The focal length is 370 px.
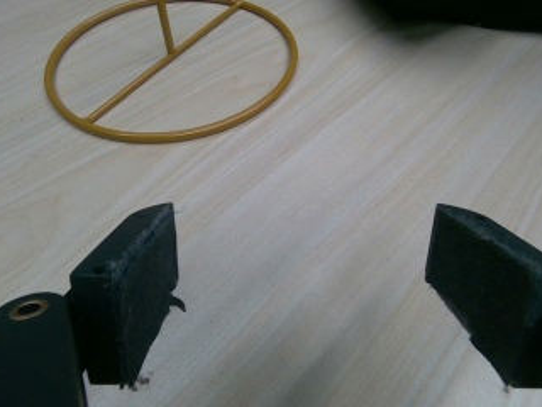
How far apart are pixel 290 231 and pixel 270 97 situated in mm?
88

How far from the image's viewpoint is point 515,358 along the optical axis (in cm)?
7.1

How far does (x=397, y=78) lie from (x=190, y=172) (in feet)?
0.459

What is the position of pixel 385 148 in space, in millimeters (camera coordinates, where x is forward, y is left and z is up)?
(191, -60, 29)

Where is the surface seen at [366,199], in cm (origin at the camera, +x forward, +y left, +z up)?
(17.2, -4.5, 0.2)

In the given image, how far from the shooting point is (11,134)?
7.73 inches

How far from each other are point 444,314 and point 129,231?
0.393 ft

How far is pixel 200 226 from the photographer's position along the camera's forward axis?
0.163 m

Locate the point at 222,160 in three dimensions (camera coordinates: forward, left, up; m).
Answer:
(0.186, 0.024, 0.022)

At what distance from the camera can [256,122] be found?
0.662 ft

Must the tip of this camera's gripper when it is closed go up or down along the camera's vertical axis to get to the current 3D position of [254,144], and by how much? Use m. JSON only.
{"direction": "up", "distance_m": 0.037}

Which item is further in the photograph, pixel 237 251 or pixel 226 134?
pixel 226 134

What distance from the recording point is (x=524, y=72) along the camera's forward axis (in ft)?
0.754

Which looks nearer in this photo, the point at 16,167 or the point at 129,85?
the point at 16,167

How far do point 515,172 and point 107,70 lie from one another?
240 mm

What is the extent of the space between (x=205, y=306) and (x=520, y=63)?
0.807ft

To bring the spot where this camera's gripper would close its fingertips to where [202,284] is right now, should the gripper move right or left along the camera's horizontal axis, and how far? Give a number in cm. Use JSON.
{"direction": "left", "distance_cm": 3.8}

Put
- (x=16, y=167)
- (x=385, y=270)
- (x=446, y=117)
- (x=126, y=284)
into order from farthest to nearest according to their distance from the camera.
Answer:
(x=446, y=117), (x=16, y=167), (x=385, y=270), (x=126, y=284)

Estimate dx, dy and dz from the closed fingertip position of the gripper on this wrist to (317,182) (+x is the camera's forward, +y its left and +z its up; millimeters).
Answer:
(65, -12, 17)

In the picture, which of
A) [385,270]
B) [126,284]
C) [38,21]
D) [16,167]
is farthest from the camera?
[38,21]

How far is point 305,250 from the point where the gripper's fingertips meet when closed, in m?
0.046

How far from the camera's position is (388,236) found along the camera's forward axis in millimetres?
160

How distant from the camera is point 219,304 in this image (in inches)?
5.59

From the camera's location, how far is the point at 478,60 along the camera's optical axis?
0.777 ft

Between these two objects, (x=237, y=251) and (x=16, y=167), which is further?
(x=16, y=167)

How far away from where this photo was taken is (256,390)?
124 mm

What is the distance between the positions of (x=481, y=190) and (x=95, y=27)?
0.269 metres
